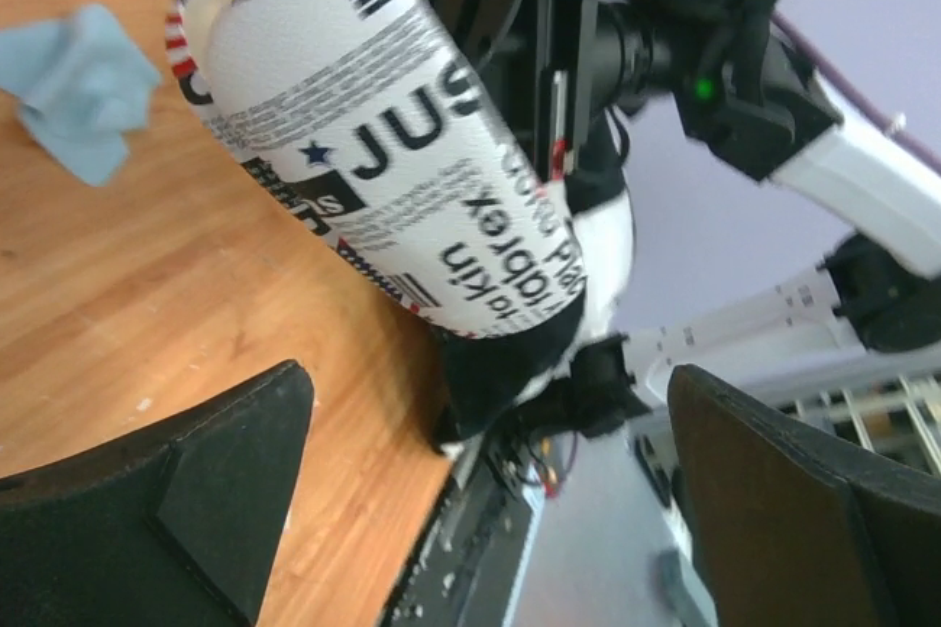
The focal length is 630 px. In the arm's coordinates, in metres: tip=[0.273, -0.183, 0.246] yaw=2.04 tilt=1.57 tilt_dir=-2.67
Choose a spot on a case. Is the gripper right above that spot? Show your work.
Case: at (400, 149)
Going straight down, the gripper lands at: (5, 534)
Error right in the picture ≈ -0.031 m (as if seen from straight overhead; perspective puts the point's pixel right of the landing spot)
Error up in the picture ≈ 0.053 m
Picture right, in the arm's axes = (cos(yaw), sin(yaw)) = (cos(2.04), sin(2.04)) = (-0.452, 0.892)
Picture up, in the arm's axes = (-sin(yaw), cos(yaw)) = (-0.892, -0.452)
Move = error right × picture right + error up × picture up = -0.031 × (-0.452, 0.892) + 0.053 × (-0.892, -0.452) = (-0.033, -0.052) m
Goal = tip + move = (0.273, -0.183) + (-0.033, -0.052) = (0.240, -0.235) m
Distance to move = √((-0.033)² + (-0.052)²) = 0.062 m
Lined up (within 0.02 m)? 0.062 ≥ 0.02, so no
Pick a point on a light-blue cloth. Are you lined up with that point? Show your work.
Light-blue cloth: at (76, 84)
Going straight down, the gripper lands at: (5, 534)
Error right in the picture ≈ -0.079 m (as if seen from straight overhead; perspective puts the point's pixel right of the landing spot)
Error up in the picture ≈ 0.209 m
Picture right, in the arm's axes = (cos(yaw), sin(yaw)) = (cos(2.04), sin(2.04)) = (-0.452, 0.892)
Picture up, in the arm's axes = (-sin(yaw), cos(yaw)) = (-0.892, -0.452)
Move = error right × picture right + error up × picture up = -0.079 × (-0.452, 0.892) + 0.209 × (-0.892, -0.452) = (-0.151, -0.165) m
Goal = tip + move = (0.273, -0.183) + (-0.151, -0.165) = (0.122, -0.348) m
Distance to move = √((-0.151)² + (-0.165)²) = 0.224 m
Lined up (within 0.02 m)? 0.224 ≥ 0.02, so no
